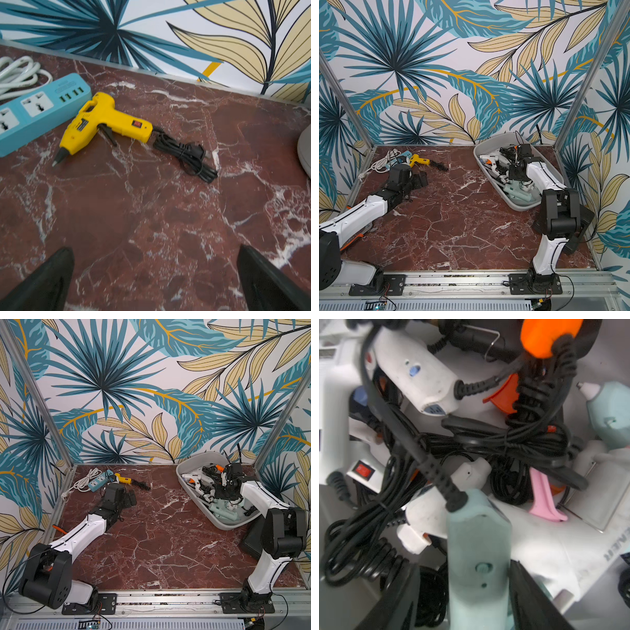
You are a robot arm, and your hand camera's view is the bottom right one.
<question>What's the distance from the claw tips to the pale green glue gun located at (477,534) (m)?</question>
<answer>It's 0.027 m.</answer>
